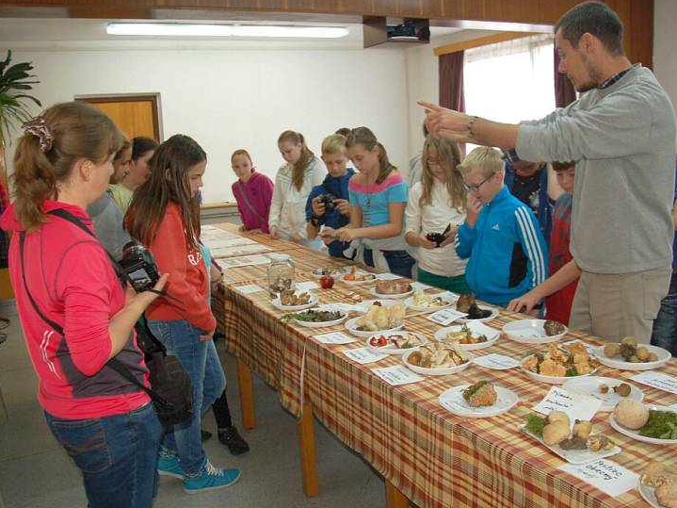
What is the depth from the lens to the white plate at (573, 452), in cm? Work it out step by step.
Edge pixels: (528, 436), (619, 446)
Physical span across the line of sight ≈ 18.1 cm
Span in pixels = √((619 - 528)² + (446 - 436)²) = 92 px
Focal length ≈ 590 px
Depth = focal length · physical span / span in pixels = 590 · 18.1 / 92 = 116.1 cm
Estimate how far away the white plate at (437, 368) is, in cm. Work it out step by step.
Edge pixels: (401, 356), (469, 365)
Physical span across the line of sight ≈ 18.8 cm
Span in pixels = √((469 - 401)² + (365 - 356)²) = 69 px
Depth = focal length · physical span / span in pixels = 590 · 18.8 / 69 = 160.8 cm
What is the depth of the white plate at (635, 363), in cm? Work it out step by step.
Edge pixels: (594, 356), (671, 356)
Physical span across the line of sight ≈ 20.5 cm
Span in pixels = 671 - 594 = 77 px
Depth = focal length · physical span / span in pixels = 590 · 20.5 / 77 = 157.1 cm
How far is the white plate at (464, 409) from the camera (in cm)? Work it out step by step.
Edge pixels: (438, 401), (518, 401)
Physical span across the line of sight ≈ 19.3 cm
Span in pixels = 518 - 438 = 80 px
Depth = focal length · physical span / span in pixels = 590 · 19.3 / 80 = 142.3 cm
